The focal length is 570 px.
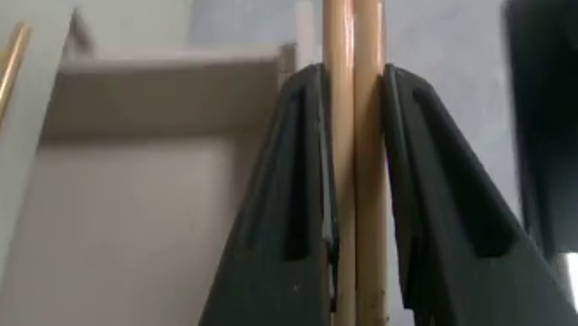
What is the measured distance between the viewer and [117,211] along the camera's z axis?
519 millimetres

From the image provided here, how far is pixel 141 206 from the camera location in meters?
0.523

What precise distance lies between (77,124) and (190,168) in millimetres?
123

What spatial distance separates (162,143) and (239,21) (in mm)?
521

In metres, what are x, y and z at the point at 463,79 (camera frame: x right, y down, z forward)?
(0.328, -0.157, 1.041)

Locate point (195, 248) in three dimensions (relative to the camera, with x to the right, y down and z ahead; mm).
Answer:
(-80, 73, 504)

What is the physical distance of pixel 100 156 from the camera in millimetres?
550

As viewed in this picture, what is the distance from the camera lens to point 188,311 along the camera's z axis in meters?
0.470

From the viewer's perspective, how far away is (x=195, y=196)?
1.742ft

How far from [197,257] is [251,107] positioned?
0.540ft

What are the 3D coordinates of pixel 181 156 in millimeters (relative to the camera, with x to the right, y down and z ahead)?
(-103, -8, 554)

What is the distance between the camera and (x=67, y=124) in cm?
56.3

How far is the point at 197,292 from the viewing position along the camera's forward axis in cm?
48.2

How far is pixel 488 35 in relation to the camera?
1075mm

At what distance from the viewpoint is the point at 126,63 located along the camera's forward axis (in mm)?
515
